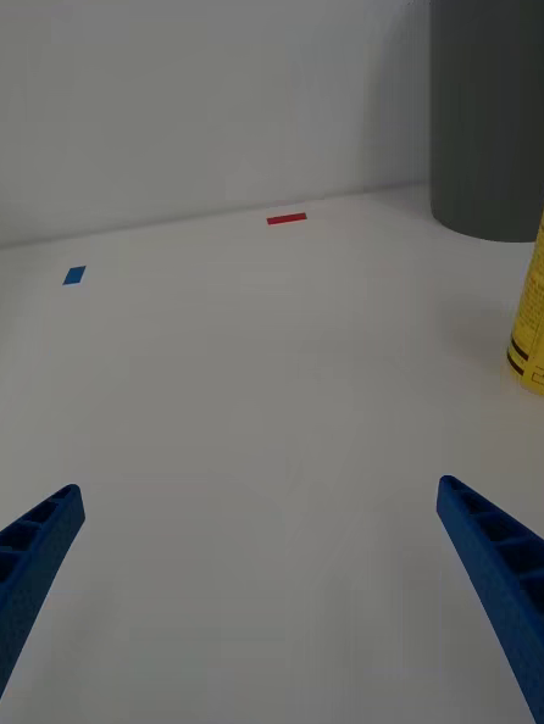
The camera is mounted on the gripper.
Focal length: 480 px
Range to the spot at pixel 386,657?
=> 0.20 meters
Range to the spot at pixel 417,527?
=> 0.25 meters
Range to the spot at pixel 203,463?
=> 0.30 meters
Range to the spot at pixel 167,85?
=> 0.49 meters
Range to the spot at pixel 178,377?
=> 0.37 meters
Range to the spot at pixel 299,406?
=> 0.33 meters
